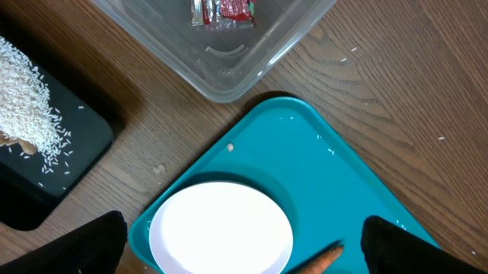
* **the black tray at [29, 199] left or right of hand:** Left
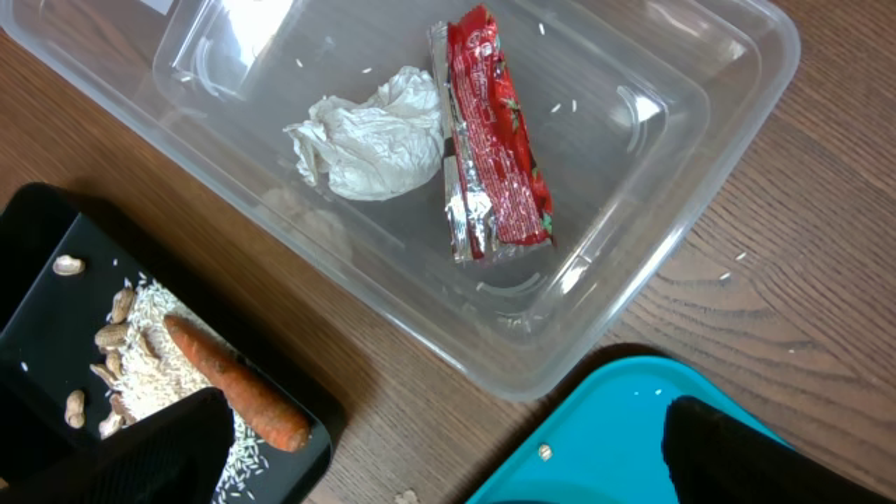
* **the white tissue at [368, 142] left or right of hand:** Left
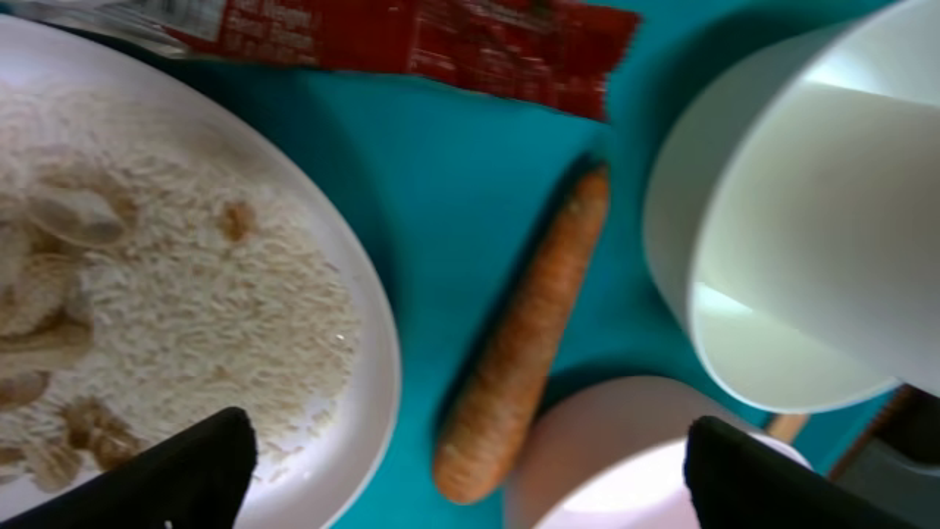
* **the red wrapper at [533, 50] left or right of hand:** Right
